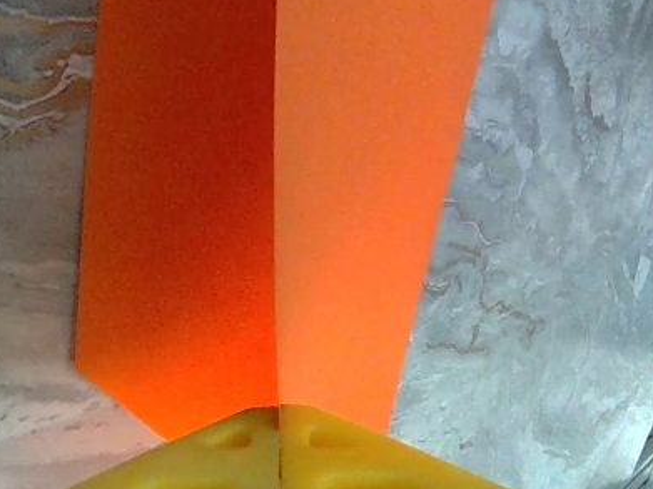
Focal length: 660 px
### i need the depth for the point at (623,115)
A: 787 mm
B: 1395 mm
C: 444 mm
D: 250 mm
D: 250 mm

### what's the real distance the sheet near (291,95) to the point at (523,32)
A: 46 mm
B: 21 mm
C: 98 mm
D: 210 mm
C: 98 mm

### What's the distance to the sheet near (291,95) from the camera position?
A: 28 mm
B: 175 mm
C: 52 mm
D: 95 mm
D: 95 mm

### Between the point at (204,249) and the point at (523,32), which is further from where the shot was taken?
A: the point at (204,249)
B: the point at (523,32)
B: the point at (523,32)

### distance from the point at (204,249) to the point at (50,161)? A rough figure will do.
24 mm

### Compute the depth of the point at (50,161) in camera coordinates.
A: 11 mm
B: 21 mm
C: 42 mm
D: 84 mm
D: 84 mm

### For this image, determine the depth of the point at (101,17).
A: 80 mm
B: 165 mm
A: 80 mm

